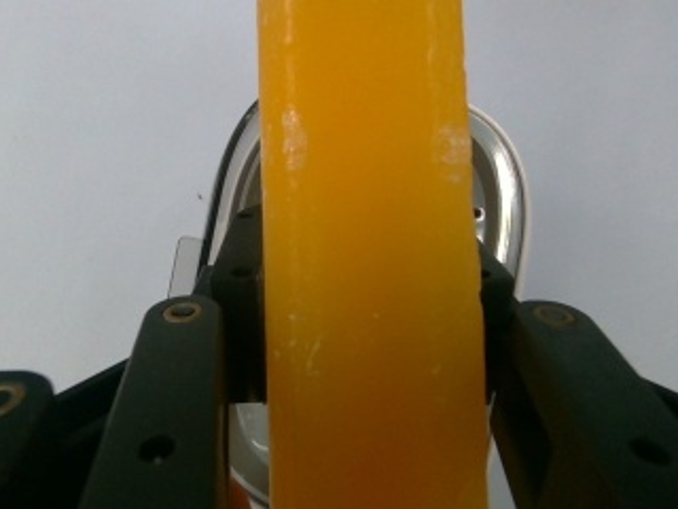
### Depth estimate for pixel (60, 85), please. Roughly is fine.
7 inches

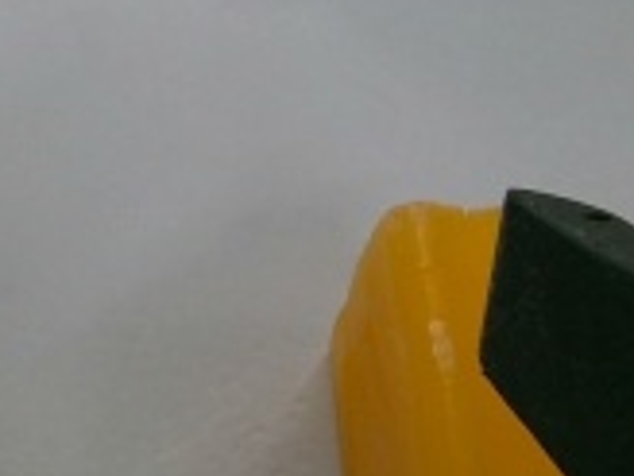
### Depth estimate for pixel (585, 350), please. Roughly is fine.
4 inches

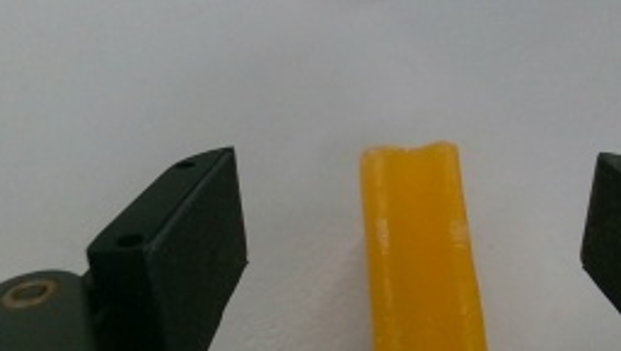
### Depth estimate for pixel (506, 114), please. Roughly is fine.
9 inches

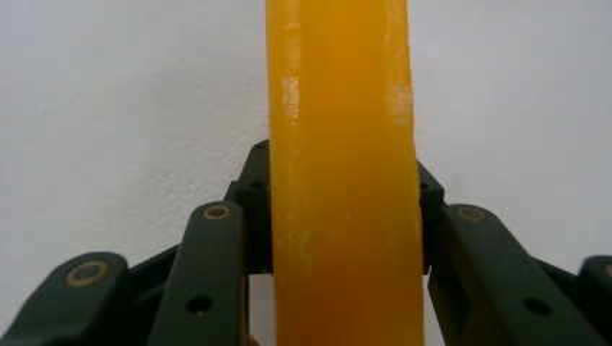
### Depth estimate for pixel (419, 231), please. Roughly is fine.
3 inches

